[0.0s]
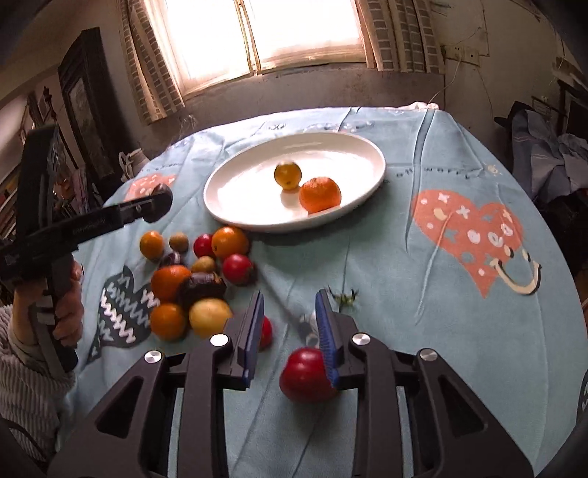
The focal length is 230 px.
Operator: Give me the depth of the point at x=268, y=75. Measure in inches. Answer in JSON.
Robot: {"estimate_in": 35.4}
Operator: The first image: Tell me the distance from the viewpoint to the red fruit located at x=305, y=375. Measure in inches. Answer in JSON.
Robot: {"estimate_in": 4.3}
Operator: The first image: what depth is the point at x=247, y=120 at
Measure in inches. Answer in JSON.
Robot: {"estimate_in": 26.1}
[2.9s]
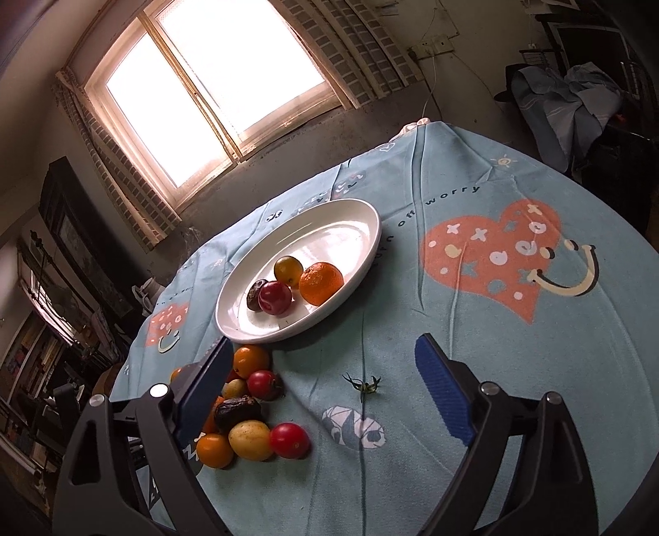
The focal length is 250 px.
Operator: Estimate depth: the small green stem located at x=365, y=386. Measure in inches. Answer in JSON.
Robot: {"estimate_in": 6.6}
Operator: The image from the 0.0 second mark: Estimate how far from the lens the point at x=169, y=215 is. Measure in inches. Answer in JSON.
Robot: {"estimate_in": 13.3}
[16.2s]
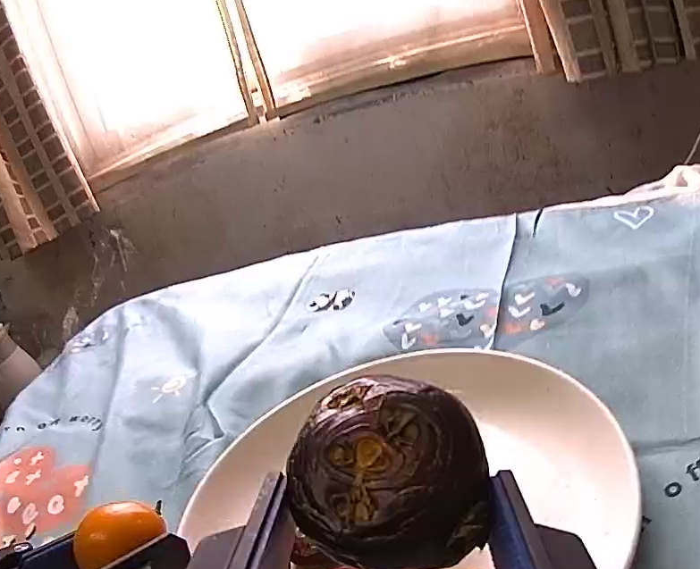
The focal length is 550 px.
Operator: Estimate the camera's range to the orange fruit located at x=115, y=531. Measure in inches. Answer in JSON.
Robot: {"estimate_in": 7.0}
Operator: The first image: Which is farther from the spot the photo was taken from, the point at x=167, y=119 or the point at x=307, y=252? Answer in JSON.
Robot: {"estimate": "point at x=167, y=119"}
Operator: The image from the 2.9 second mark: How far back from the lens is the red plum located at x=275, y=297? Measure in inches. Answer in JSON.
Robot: {"estimate_in": 10.9}
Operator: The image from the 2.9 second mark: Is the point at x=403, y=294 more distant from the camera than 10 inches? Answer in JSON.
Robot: {"estimate": false}
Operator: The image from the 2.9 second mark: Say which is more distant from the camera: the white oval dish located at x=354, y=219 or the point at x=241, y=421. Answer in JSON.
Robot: {"estimate": "white oval dish located at x=354, y=219"}
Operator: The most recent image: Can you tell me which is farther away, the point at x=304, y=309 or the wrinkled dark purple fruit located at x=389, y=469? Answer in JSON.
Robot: {"estimate": "point at x=304, y=309"}
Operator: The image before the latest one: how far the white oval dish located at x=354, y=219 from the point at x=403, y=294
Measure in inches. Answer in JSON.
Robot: {"estimate_in": 6.4}
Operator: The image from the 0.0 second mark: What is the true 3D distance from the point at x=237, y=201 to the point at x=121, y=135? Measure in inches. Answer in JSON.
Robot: {"estimate_in": 65.4}
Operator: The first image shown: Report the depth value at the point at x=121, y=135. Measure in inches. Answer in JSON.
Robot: {"estimate_in": 47.4}
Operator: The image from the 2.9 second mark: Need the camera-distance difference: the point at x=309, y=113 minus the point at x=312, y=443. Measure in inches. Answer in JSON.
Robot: {"estimate_in": 30.5}
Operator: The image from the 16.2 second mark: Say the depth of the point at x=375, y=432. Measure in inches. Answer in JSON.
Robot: {"estimate_in": 4.5}
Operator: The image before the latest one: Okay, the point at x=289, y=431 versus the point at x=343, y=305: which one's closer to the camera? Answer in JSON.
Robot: {"estimate": "point at x=289, y=431"}
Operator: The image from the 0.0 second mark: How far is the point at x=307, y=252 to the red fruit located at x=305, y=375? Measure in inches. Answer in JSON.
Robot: {"estimate_in": 5.1}
